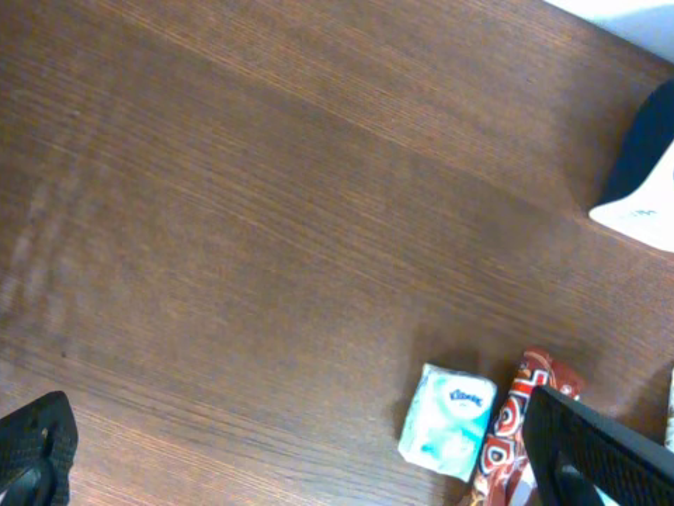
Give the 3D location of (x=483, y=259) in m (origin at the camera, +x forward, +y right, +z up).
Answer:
(0.371, 0.116, -0.005)

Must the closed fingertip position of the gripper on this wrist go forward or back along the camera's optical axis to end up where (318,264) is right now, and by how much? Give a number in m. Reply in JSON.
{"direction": "forward", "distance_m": 0.258}

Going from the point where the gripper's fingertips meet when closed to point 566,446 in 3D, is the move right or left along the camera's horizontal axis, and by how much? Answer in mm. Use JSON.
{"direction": "right", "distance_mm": 48}

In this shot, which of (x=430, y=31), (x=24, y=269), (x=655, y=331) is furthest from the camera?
(x=655, y=331)

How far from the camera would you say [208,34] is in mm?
335

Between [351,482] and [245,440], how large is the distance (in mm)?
92

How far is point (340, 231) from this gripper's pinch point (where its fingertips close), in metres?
0.265

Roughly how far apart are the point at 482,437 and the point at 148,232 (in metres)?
0.293

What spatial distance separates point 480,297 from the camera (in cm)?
37.2

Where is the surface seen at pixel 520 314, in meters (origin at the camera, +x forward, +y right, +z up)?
(0.377, 0.147, -0.049)

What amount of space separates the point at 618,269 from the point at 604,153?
9.4cm

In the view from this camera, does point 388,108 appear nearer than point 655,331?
Yes

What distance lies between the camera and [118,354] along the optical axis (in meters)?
0.333

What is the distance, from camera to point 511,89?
36.8 cm

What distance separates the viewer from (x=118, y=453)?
33.6 centimetres

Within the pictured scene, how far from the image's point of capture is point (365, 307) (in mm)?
360

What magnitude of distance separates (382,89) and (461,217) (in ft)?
0.383

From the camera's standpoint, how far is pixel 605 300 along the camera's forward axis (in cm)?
38.7

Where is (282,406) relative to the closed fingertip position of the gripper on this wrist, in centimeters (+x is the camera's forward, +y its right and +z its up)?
(25.8, -3.5, -8.6)

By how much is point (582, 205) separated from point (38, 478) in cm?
40.0

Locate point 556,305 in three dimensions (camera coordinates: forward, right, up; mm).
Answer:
(381, 177, -43)

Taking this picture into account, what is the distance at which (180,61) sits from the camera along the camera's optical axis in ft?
1.090

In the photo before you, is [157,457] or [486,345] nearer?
[157,457]

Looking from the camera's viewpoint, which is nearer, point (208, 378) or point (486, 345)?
point (208, 378)

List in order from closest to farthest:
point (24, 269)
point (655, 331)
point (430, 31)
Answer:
point (24, 269)
point (430, 31)
point (655, 331)

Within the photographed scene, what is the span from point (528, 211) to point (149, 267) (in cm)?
30.0

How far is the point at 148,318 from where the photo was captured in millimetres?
336
